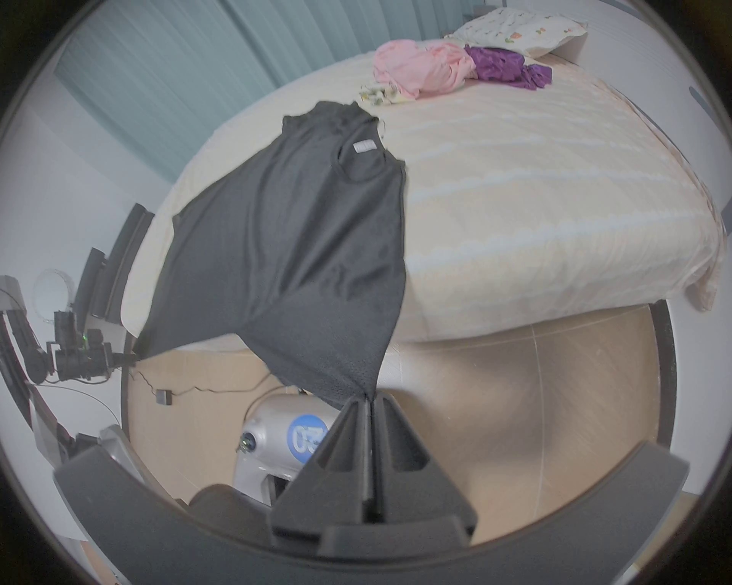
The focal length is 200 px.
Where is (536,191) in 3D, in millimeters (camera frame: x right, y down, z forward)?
(189, -112, 160)

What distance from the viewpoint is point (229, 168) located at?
434 mm

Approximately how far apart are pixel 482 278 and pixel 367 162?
21.4cm

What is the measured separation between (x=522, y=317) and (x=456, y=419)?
1.238ft

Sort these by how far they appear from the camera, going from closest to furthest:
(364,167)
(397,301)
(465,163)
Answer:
(397,301) → (465,163) → (364,167)

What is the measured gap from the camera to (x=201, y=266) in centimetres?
29.0

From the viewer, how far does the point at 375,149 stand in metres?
0.252

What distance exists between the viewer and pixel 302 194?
0.256 m

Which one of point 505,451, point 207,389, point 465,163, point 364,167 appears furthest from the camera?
point 207,389

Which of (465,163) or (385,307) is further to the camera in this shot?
(465,163)

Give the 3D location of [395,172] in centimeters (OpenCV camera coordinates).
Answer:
(3.7, -14.9, 21.8)

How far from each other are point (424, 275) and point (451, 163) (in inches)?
5.99

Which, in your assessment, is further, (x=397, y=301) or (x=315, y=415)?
(x=315, y=415)

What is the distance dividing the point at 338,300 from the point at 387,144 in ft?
0.807

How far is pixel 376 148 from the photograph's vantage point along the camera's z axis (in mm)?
253

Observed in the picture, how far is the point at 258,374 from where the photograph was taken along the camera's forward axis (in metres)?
0.684

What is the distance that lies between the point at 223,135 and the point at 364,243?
3.911ft

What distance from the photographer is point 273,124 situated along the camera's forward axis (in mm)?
457

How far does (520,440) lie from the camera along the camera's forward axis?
37.1cm

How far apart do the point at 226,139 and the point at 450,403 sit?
1325 mm

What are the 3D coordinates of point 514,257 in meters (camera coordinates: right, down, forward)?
(0.144, -0.035, 0.161)

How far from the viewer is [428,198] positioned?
0.197 meters

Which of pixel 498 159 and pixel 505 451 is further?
pixel 505 451
